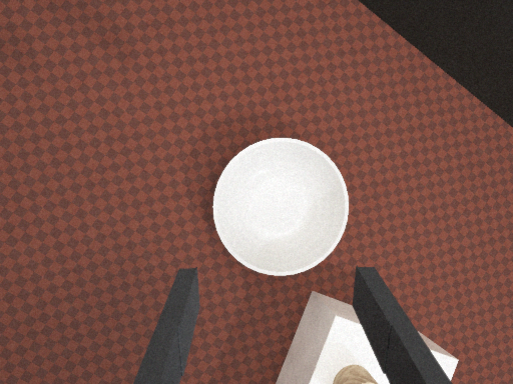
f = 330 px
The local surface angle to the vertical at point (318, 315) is 0°.
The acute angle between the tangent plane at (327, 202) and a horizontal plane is 46°.
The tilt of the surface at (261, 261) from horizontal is 58°.
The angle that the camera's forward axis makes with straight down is 8°.
